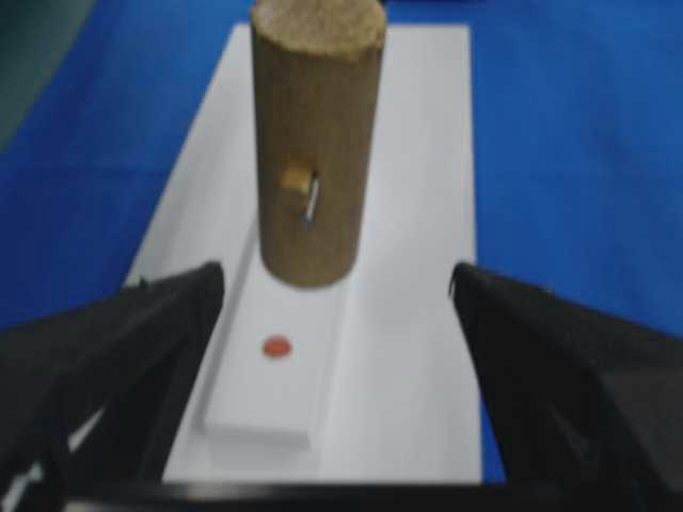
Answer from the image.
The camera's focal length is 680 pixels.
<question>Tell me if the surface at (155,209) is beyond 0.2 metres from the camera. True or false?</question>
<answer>true</answer>
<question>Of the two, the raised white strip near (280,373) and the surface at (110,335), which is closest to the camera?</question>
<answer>surface at (110,335)</answer>
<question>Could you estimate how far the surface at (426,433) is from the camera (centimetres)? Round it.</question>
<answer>35</answer>
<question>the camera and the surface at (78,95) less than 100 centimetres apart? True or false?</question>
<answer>true</answer>
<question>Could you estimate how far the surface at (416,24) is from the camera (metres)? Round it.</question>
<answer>0.65</answer>
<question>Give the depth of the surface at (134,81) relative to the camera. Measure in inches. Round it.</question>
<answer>24</answer>
